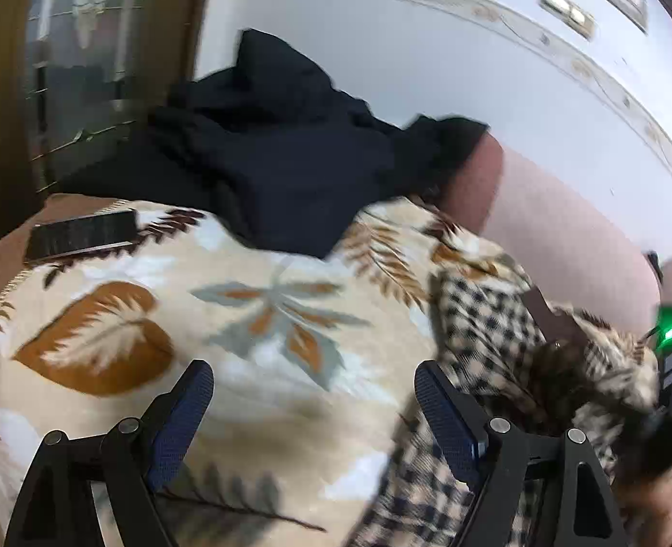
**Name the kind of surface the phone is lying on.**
A cream fabric with a leaf print

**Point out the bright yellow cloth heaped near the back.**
The cloth heaped there is dark navy or black, not yellow.

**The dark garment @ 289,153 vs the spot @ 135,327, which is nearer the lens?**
In the comparison between the dark garment @ 289,153 and the spot @ 135,327, the closer to the camera is the spot @ 135,327.

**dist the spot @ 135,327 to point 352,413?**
In the real scene, the spot @ 135,327 and point 352,413 are separated by 19.7 cm, point to point.

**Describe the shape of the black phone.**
It is a flat, thin rectangle with rounded corners.

